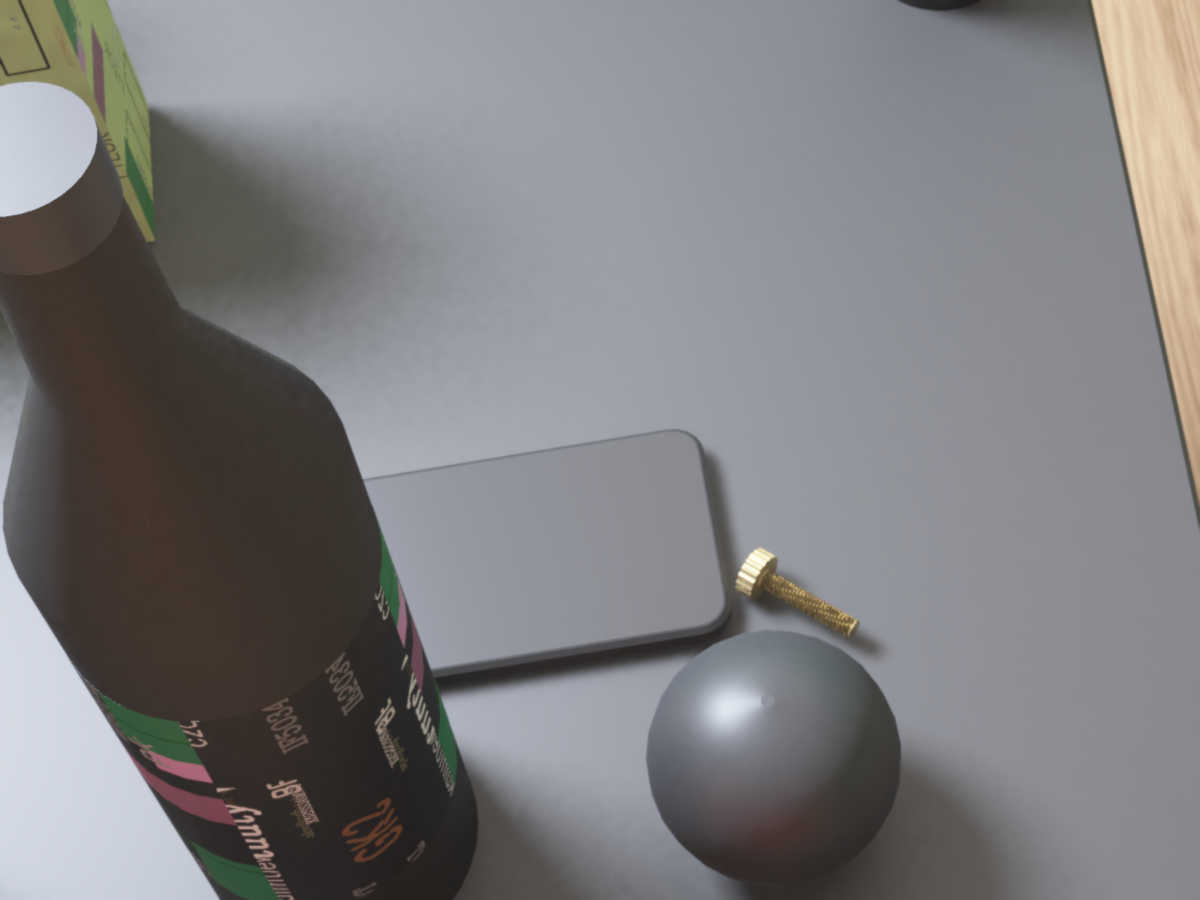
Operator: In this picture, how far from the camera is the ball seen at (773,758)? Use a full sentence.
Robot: From where the picture was taken, the ball seen at (773,758) is about 0.612 metres away.
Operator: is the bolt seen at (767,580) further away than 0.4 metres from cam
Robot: yes
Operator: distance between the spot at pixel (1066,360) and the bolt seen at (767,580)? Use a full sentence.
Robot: The 3D distance between the spot at pixel (1066,360) and the bolt seen at (767,580) comes to 0.120 metres.
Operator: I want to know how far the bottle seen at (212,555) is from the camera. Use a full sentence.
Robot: Along the camera's viewing axis, the bottle seen at (212,555) is 0.496 metres out.
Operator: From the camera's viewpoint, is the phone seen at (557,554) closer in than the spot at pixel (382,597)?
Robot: no
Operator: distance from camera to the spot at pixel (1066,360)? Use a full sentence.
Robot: The spot at pixel (1066,360) lies at roughly 0.740 metres from the camera.
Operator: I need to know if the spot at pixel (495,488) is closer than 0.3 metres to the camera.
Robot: no
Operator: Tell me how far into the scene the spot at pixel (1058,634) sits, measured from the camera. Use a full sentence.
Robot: As far as I can tell, the spot at pixel (1058,634) is 0.692 metres from the camera.
